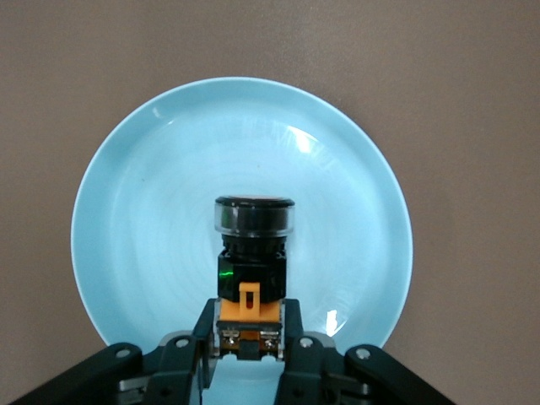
Question: dist point (515, 194) to the orange switch seen at (251, 261)?
Answer: 6.1 inches

Question: Please report the distance between the lens and the orange switch seen at (251, 261).
Answer: 5.1 inches

Question: Let me know the depth of point (515, 194).
Answer: 7.1 inches

Question: In this picture, how far from the camera is point (335, 225)?
Answer: 7.2 inches

Question: Quick one: point (295, 341) or point (158, 378), which is farther out from the camera?
Answer: Point (295, 341)

Question: Where along the depth axis is point (127, 102), counting from the camera?
Answer: 7.5 inches

Question: What's the camera depth reading for point (477, 360)?
Answer: 7.6 inches

